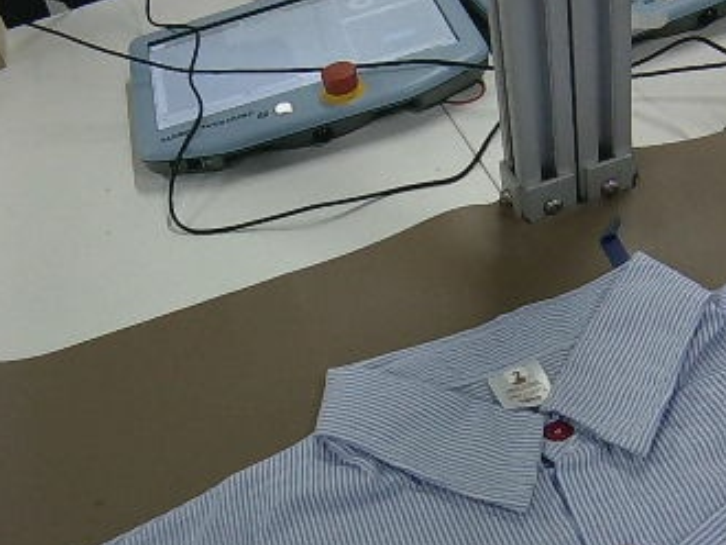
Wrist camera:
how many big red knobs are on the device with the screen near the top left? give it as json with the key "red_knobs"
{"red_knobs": 1}
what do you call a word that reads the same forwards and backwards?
it's called a palindrome.
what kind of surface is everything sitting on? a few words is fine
white tabletop, partly covered in brown
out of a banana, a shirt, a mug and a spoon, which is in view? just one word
shirt
I'm checking: pixel (599, 423) further than 20 cm from the camera? Reply YES or NO.
YES
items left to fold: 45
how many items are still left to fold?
there are 45 items left to fold.
